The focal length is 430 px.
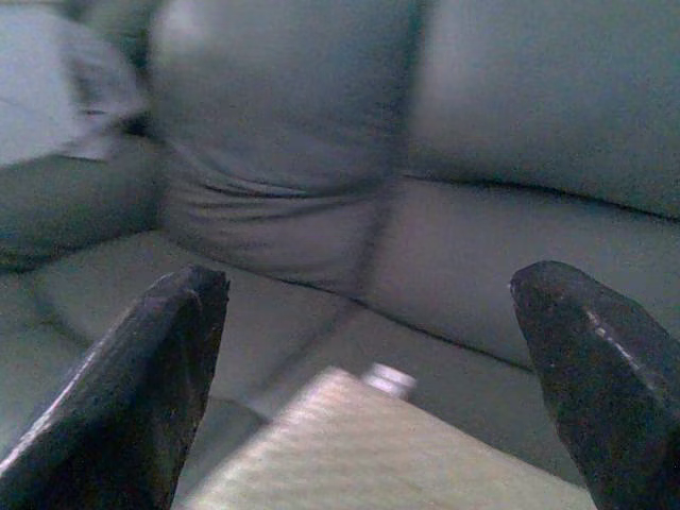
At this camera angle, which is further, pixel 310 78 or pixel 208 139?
pixel 208 139

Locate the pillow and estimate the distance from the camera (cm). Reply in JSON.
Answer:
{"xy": [53, 90], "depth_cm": 91.2}

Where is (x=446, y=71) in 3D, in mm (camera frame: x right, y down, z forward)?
(165, -277, 663)

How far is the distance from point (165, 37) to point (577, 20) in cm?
77.4

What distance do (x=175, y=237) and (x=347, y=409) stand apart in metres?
0.64

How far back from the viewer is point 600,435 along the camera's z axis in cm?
7.0

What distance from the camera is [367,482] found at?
41.1 centimetres

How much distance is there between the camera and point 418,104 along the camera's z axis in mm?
709

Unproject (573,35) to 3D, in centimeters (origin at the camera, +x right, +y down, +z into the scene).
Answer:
(30.6, -28.3, 56.1)

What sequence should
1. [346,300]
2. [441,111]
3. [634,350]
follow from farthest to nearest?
[346,300]
[441,111]
[634,350]

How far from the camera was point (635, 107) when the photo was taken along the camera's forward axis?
1.781 feet

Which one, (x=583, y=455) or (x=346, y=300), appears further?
(x=346, y=300)

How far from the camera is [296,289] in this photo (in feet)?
2.71

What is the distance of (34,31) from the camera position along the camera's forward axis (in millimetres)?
866

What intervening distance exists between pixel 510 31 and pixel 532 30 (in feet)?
0.10

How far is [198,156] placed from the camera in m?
0.89

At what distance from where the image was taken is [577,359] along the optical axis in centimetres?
7.5

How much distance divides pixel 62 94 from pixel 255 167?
1.587 ft
